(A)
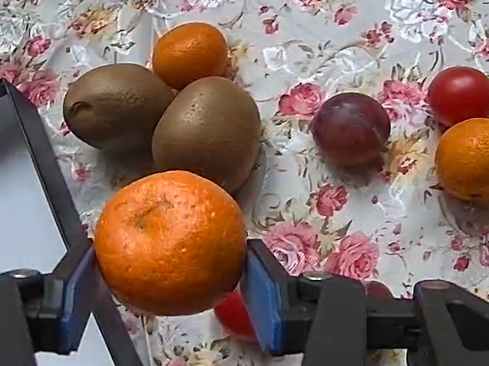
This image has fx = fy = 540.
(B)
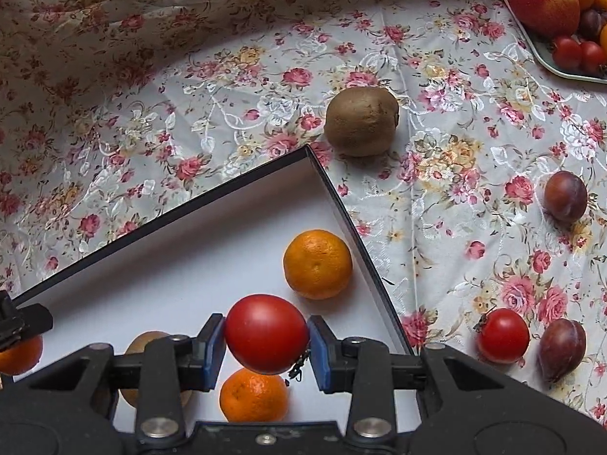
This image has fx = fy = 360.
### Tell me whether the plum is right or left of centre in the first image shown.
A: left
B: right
B

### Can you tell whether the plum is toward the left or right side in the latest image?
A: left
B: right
B

